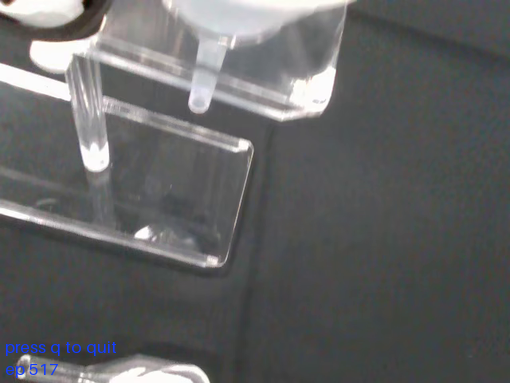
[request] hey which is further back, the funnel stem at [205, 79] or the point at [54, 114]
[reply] The point at [54, 114].
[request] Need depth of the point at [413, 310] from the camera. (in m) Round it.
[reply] 0.34 metres.
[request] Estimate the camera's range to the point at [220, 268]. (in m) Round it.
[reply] 0.32 metres.
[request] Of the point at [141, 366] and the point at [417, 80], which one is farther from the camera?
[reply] The point at [417, 80].
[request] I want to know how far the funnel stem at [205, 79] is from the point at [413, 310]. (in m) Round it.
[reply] 0.25 metres.
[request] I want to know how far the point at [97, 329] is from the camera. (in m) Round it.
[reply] 0.29 metres.
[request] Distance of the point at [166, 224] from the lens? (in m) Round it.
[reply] 0.32 metres.
